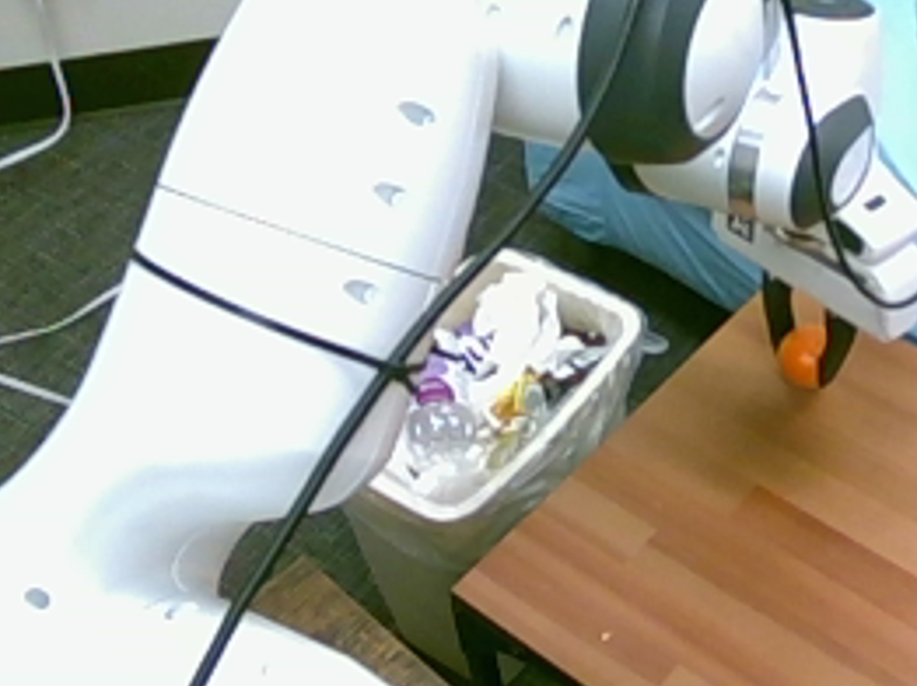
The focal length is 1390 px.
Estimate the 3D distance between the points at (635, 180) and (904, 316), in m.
0.245
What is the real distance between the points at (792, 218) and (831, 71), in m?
0.104
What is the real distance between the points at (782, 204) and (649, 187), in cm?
10.1
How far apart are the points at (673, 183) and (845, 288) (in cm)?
19.5
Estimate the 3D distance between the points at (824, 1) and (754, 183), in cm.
14.8
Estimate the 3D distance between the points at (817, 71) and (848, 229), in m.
0.135
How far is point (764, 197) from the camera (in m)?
0.943
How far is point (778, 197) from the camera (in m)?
0.938
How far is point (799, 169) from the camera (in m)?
0.923
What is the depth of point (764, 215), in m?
0.959
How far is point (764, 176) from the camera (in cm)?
93.4
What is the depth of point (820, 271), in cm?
110.5
